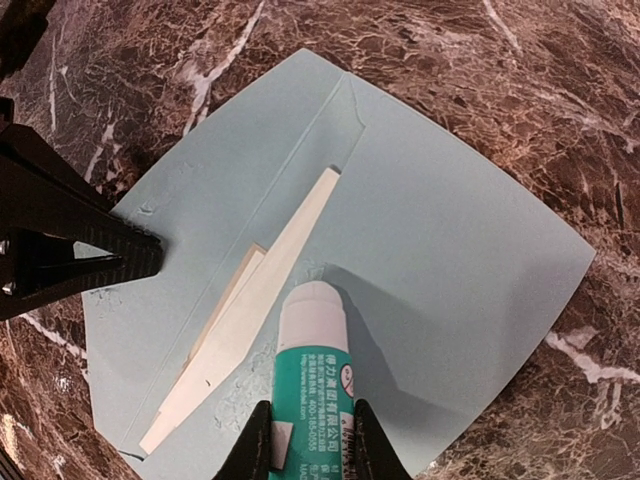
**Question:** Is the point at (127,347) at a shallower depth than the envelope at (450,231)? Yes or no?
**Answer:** No.

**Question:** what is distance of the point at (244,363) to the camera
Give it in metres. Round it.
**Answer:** 0.12 metres.

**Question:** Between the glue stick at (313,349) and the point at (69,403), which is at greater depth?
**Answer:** The point at (69,403).

